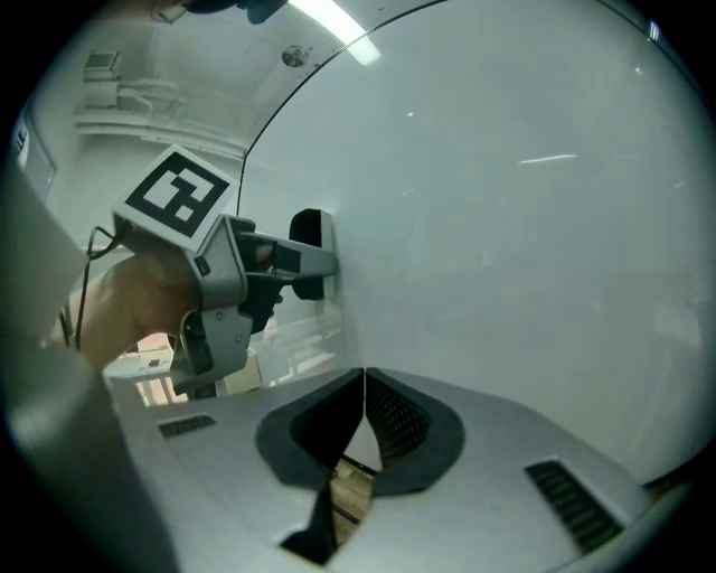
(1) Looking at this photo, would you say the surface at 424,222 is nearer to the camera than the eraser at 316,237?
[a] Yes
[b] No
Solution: a
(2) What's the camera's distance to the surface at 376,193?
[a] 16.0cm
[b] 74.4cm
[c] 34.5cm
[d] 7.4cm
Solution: a
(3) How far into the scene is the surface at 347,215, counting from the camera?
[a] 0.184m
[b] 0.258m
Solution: a
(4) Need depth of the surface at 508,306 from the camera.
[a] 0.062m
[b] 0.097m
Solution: b
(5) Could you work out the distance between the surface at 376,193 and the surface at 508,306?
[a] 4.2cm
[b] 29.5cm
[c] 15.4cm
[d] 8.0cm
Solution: c
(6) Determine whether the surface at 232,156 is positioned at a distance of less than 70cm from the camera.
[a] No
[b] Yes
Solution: a
